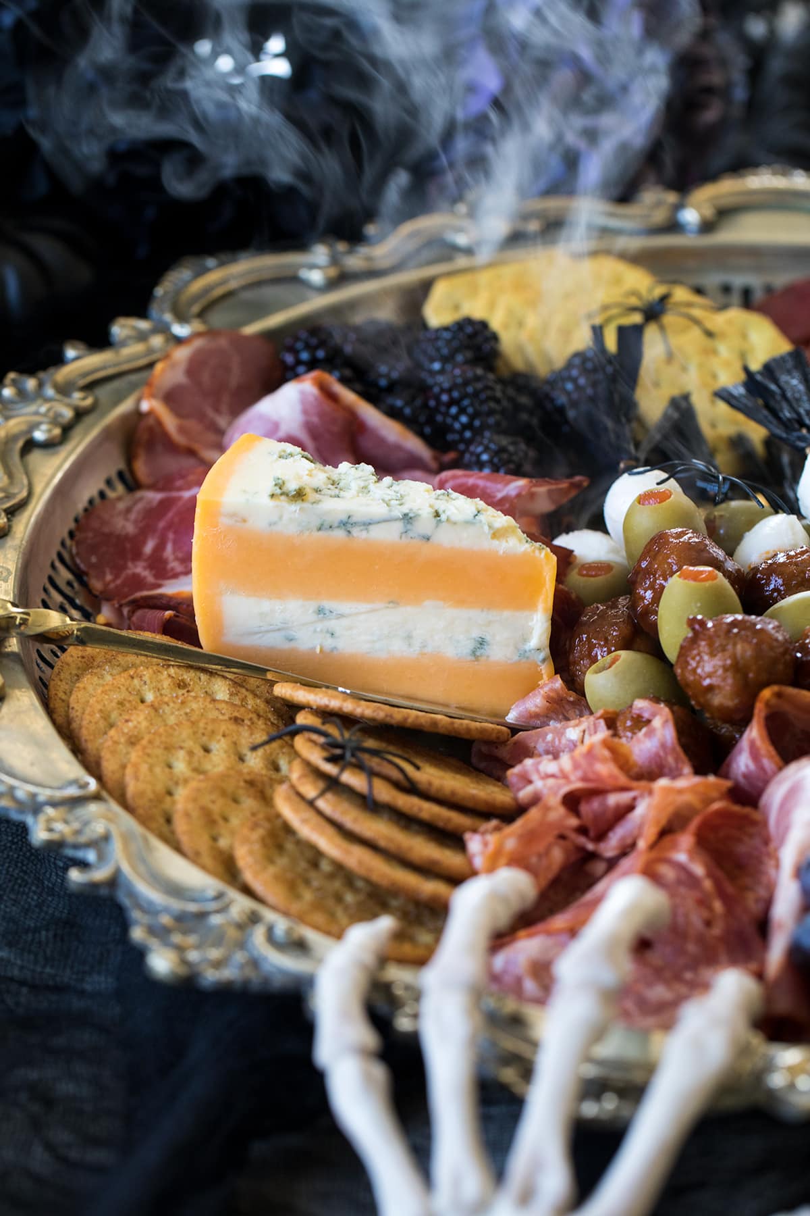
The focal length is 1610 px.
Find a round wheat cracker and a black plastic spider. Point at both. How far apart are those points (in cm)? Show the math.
Round wheat cracker: pixel (326, 888), depth ≈ 37.0 cm
Black plastic spider: pixel (347, 754), depth ≈ 39.2 cm
Offset in the image plane ≈ 2.9 cm
Depth offset = 39.2 - 37.0 = 2.2 cm
Straight-line distance = √(offset in the image plane² + depth offset²) = √(2.9² + 2.2²) = 3.6 cm
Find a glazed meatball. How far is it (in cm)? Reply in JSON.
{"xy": [732, 663], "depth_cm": 38.8}
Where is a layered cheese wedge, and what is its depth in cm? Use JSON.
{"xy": [367, 581], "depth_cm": 43.8}
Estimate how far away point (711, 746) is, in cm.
40.9
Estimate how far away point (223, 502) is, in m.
0.430
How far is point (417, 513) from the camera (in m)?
0.429
